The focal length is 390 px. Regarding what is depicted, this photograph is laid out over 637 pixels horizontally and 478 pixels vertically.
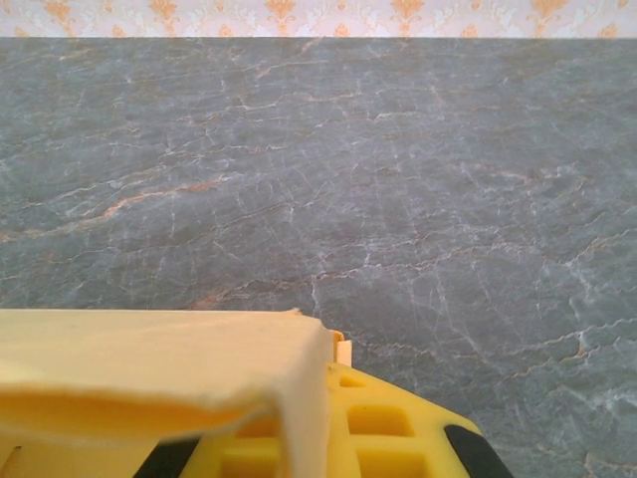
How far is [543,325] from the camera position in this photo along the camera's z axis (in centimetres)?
19.8

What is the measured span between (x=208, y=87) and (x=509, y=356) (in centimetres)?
34.2

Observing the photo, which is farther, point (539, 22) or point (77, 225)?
point (539, 22)

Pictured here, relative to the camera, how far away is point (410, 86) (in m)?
0.355

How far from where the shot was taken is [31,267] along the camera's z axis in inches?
9.59

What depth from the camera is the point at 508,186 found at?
0.263m

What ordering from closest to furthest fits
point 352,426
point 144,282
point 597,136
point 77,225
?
point 352,426 → point 144,282 → point 77,225 → point 597,136

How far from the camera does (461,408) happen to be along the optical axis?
0.574 feet

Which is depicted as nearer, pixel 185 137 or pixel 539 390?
pixel 539 390

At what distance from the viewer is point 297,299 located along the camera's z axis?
21.7cm

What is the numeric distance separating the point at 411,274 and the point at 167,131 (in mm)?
239

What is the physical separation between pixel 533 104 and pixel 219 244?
0.281m

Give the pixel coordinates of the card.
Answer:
[150,373]

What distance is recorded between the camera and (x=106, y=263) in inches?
9.53

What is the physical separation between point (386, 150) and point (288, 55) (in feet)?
0.617

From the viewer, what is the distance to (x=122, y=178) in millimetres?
294

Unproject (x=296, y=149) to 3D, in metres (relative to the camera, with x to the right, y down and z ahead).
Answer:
(-0.021, -0.067, 0.303)

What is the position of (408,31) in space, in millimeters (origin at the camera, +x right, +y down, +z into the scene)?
(97, -231, 437)
